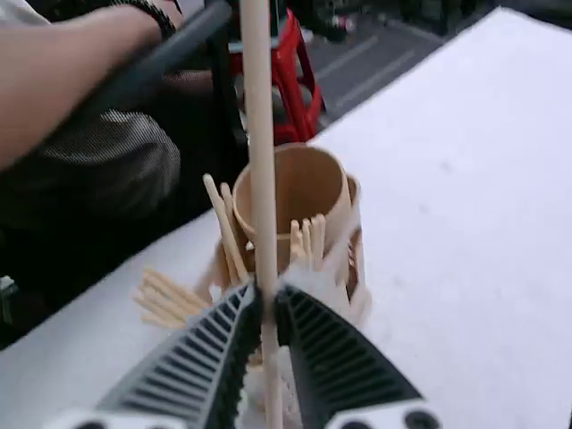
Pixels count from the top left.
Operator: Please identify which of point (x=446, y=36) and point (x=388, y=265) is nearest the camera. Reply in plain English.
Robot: Closer: point (x=388, y=265)
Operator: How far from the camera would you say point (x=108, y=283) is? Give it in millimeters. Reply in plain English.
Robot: About 472 millimetres.
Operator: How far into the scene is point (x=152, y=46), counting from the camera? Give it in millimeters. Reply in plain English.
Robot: About 422 millimetres.
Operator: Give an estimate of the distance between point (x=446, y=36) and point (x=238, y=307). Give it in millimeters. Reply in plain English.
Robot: Best guess: 2029 millimetres.
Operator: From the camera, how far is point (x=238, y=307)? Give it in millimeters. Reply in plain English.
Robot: I'd say 119 millimetres.
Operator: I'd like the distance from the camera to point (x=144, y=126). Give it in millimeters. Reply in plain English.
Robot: The camera is 517 millimetres from point (x=144, y=126).
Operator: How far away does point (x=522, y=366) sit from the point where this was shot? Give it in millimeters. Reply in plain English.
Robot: Looks like 322 millimetres.
